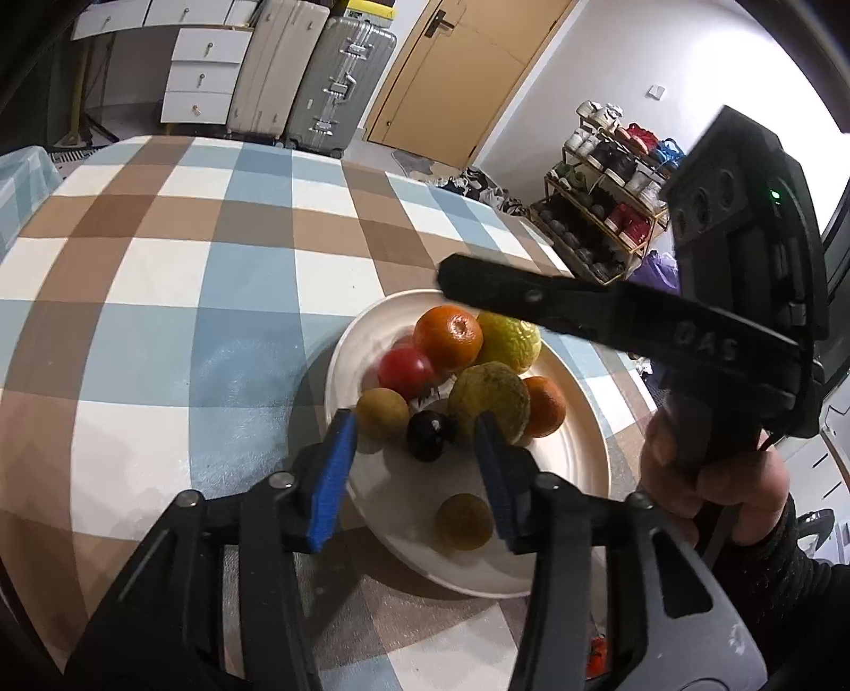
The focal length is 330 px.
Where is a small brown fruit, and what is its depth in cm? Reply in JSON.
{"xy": [381, 413], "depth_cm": 15.1}
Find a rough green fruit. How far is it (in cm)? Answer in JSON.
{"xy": [491, 399], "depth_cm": 15.6}
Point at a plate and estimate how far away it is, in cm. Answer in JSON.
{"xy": [523, 563], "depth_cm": 13.7}
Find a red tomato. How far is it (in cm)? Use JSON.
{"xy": [405, 372], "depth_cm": 16.9}
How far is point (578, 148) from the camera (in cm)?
134.2
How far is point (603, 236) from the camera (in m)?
1.487
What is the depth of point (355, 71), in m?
1.126
